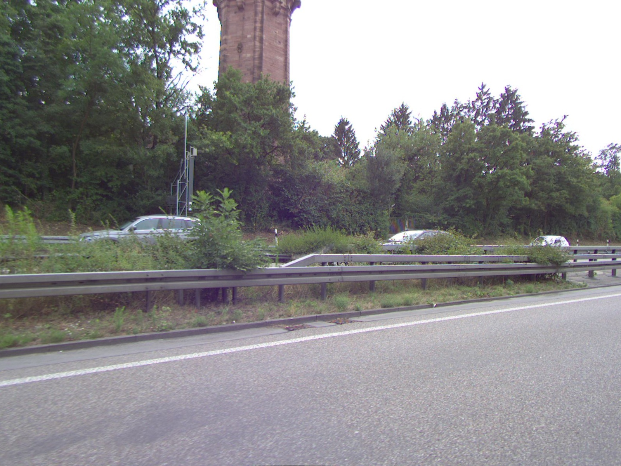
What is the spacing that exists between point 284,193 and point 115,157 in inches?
433

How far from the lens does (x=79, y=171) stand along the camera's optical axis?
2071 centimetres

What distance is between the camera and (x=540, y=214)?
46983 millimetres

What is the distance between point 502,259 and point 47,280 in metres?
10.9

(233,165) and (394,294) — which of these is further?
(233,165)

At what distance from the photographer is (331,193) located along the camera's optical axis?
2915 centimetres

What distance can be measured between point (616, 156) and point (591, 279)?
77522mm

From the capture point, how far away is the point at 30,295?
5.35 m

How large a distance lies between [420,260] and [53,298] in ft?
25.1

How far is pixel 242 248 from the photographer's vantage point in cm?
638

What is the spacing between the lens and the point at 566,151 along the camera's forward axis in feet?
145

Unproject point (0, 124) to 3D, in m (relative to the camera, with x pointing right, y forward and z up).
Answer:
(-15.31, 18.29, 5.16)

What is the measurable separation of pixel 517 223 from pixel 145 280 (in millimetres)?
46479

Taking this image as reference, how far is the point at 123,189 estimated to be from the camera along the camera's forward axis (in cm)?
2039

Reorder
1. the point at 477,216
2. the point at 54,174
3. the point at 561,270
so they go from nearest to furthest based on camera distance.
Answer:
the point at 561,270 → the point at 54,174 → the point at 477,216

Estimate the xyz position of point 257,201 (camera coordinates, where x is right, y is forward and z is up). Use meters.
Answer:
(-3.69, 26.28, 2.07)

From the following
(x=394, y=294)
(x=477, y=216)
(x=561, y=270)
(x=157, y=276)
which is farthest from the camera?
(x=477, y=216)

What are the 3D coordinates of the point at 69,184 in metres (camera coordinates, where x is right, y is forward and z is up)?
(-13.44, 20.78, 2.60)

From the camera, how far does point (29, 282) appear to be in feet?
16.5

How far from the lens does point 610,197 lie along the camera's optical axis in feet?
211

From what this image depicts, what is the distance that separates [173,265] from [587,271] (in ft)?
48.7

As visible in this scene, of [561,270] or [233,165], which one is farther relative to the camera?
[233,165]
